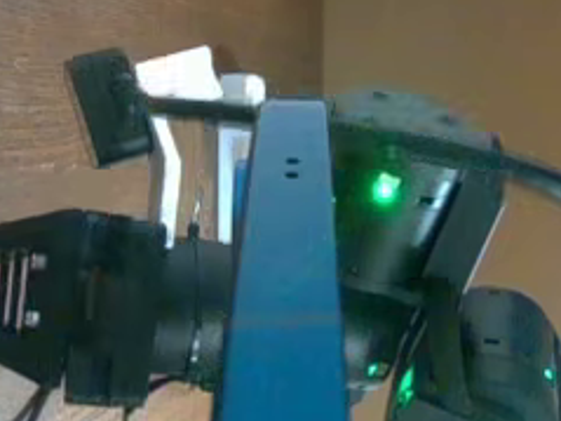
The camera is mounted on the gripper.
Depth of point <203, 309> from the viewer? around 282mm
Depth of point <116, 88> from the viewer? around 295mm
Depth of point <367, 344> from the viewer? around 298mm
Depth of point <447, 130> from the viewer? around 265mm
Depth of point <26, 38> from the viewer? around 391mm
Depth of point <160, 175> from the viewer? around 316mm
